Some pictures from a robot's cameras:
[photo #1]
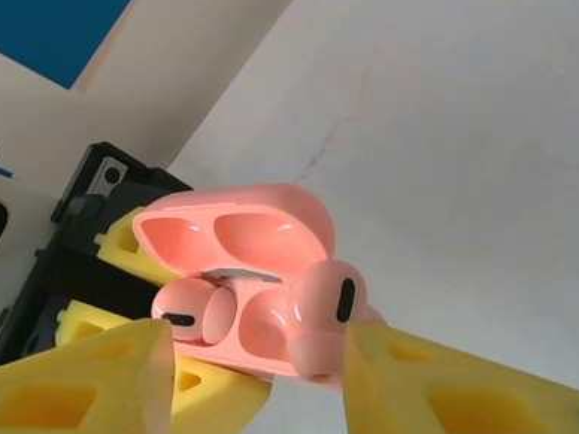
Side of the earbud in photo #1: left.
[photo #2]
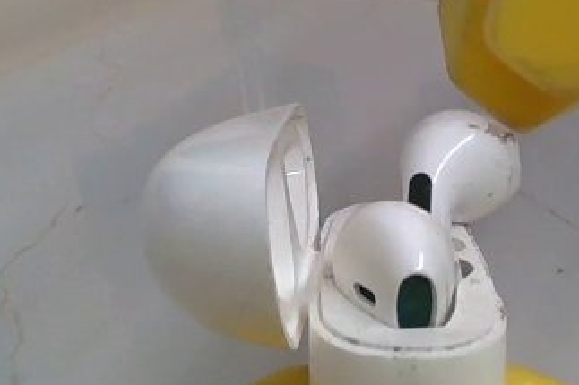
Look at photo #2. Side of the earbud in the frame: right.
